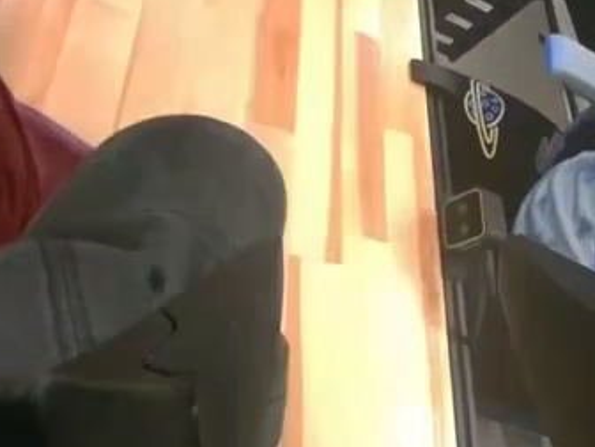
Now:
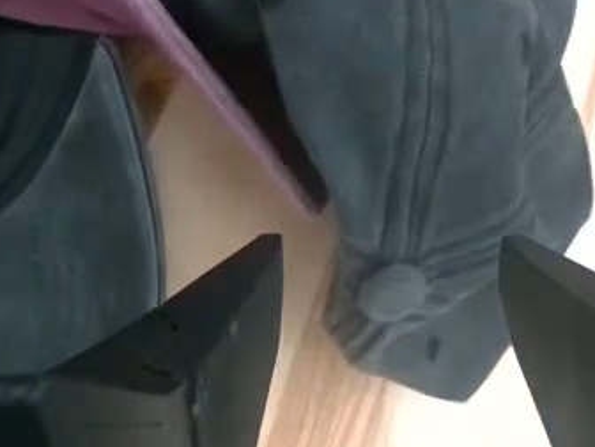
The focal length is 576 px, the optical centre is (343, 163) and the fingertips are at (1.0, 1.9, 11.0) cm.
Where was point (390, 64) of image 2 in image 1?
[46, 338]
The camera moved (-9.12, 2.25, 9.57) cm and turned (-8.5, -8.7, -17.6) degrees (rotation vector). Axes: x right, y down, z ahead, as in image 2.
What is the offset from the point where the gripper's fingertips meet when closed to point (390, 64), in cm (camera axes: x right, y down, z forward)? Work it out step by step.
In image 1: (46, 338)
Lens distortion: small
Without the rotation = (46, 338) rotated by (8.5, 8.7, 17.6) degrees = (131, 165)
Shift in x = 131 − 390 = -259 px
Pixels from centre = 131 − 343 = -212 px
Depth = (focal length × move right − pixels from centre × move ahead) / shift = (576 × (-9.12) − (-212) × 9.57) / (-259) = (-5253.12 − (-2028.84)) / (-259) = -3224.28 / (-259) = 12.4 cm
Right of the camera = (x − centre x) × depth / focal length = (390 − 343) × 12.4 / 576 = 1.0 cm
Down from the camera = (y − centre y) × depth / focal length = (64 − 163) × 12.4 / 576 = -2.1 cm
From the fingertips = (right, down, depth) − fingertips = (1.0, -2.1, 12.4) − (1.0, 1.9, 11.0) = (0.0, -4.0, 1.4) cm
Is that point where the fingertips would close? no
